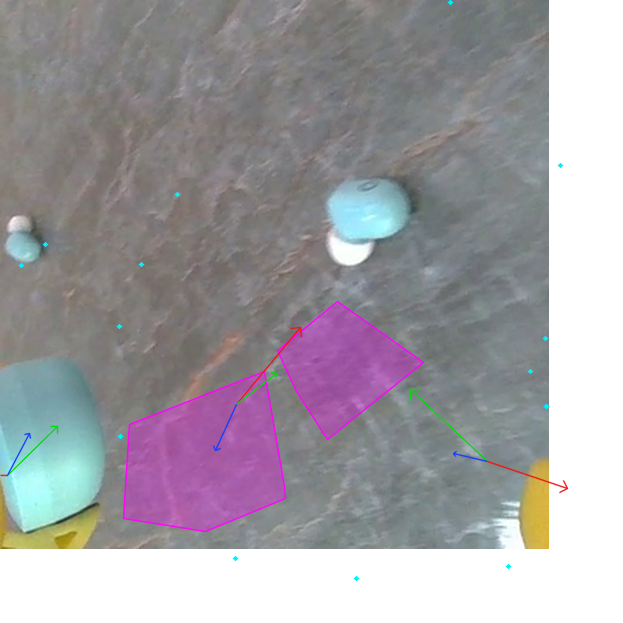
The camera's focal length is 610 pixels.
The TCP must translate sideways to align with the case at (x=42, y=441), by fifty-five millimetres to the left.
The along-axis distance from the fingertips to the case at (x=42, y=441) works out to forty-seven millimetres.
